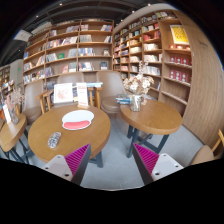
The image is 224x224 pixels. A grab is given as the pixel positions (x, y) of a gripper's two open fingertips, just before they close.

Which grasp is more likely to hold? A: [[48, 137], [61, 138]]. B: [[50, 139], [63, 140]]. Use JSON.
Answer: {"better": "A", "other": "finger_hits_object"}

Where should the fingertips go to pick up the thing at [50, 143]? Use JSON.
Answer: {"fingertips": [[47, 139], [60, 140]]}

